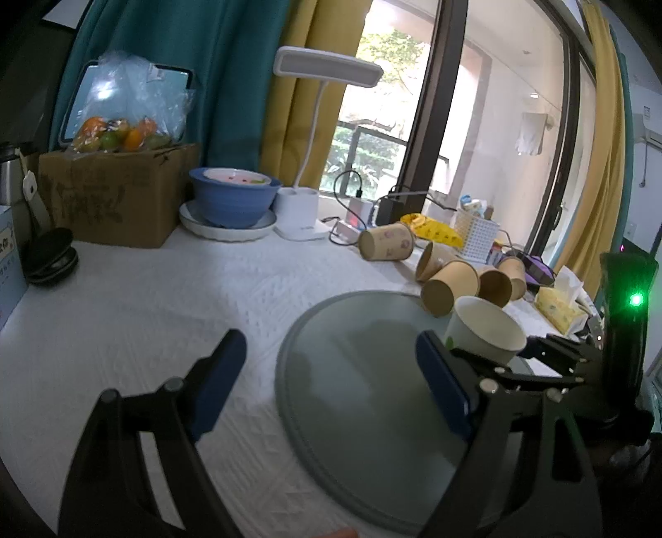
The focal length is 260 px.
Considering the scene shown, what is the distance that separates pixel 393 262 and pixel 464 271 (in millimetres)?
157

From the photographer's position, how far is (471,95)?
165.3 centimetres

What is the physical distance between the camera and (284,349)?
20.9 cm

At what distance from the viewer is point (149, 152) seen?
0.745ft

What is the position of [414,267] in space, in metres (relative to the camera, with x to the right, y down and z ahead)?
(0.162, -0.002, 0.459)

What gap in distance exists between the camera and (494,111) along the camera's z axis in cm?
167.3

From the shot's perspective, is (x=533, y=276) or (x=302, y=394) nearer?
(x=302, y=394)

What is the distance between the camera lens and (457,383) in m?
0.08

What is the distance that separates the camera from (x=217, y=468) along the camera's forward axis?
103 millimetres

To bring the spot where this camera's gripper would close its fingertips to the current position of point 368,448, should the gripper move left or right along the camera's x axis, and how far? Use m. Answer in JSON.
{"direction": "right", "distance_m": 0.028}

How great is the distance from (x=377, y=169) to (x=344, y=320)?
2.13 m

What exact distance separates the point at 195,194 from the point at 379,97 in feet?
6.96

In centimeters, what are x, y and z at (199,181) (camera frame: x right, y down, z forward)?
(-18.9, -12.6, 32.1)

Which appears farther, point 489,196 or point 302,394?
point 489,196

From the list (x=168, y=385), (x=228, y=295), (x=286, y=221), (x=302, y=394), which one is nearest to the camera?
(x=168, y=385)

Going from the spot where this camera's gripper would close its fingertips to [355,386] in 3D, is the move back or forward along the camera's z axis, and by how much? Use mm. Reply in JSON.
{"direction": "forward", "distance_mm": 58}

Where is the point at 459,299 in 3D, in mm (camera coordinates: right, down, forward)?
(108, 26, 186)

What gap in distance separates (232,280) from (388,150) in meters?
2.16

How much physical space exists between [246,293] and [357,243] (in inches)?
9.93

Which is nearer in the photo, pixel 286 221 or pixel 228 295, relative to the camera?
pixel 228 295

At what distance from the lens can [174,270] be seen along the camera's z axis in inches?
10.41

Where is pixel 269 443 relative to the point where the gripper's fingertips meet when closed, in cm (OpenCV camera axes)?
(-3.7, 7.7, 0.0)

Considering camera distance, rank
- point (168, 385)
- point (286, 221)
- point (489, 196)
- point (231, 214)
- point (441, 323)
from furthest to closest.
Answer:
point (489, 196), point (286, 221), point (231, 214), point (441, 323), point (168, 385)

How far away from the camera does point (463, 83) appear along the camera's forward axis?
5.329 ft

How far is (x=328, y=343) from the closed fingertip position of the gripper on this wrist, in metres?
0.10

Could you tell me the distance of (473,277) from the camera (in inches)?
12.50

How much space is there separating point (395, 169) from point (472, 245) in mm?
1819
